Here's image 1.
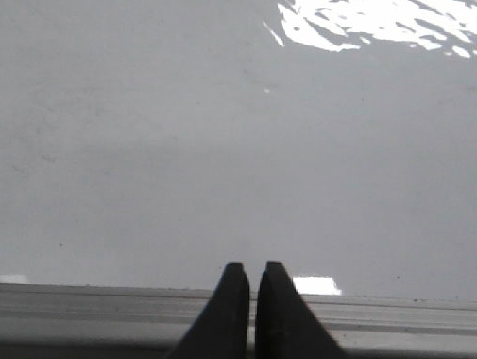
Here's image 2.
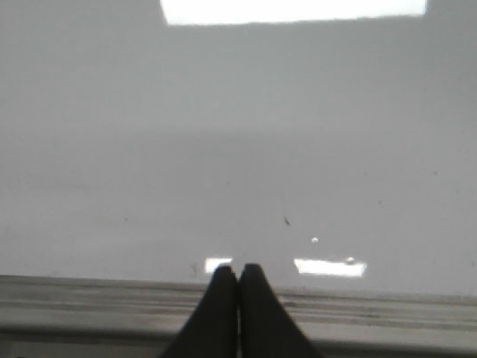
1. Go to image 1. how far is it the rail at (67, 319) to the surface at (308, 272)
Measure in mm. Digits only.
86
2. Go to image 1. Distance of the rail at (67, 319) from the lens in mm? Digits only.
166
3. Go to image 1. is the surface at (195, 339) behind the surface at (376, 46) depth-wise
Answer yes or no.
no
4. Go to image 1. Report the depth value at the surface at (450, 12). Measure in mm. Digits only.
180
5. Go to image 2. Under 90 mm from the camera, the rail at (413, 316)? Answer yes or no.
no
